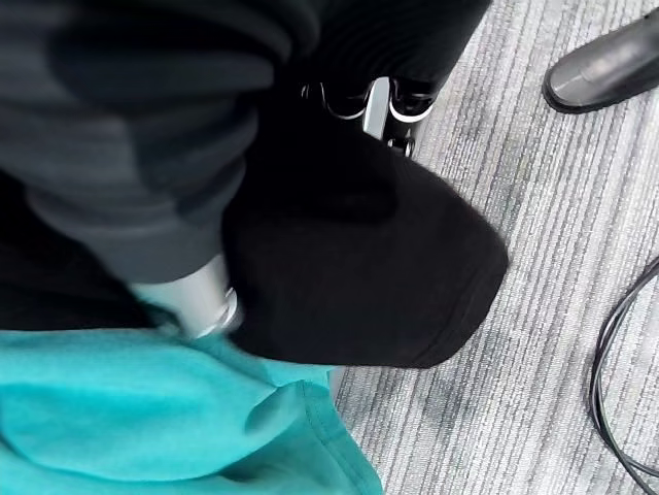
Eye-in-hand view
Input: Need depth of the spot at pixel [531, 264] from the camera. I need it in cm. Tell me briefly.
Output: Around 32.3 cm.
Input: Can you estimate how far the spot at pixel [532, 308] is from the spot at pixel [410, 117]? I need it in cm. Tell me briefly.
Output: Straight line: 28.2 cm.
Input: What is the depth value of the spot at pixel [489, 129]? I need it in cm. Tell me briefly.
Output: Maybe 34.2 cm.
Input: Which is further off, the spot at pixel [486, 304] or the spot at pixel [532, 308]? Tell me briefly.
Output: The farther one is the spot at pixel [532, 308].
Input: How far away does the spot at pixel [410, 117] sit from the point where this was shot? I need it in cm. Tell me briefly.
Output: Approximately 12.7 cm.
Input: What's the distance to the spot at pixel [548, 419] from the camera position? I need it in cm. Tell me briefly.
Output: I'd say 31.0 cm.
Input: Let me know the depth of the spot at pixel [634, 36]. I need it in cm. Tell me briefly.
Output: Roughly 29.0 cm.
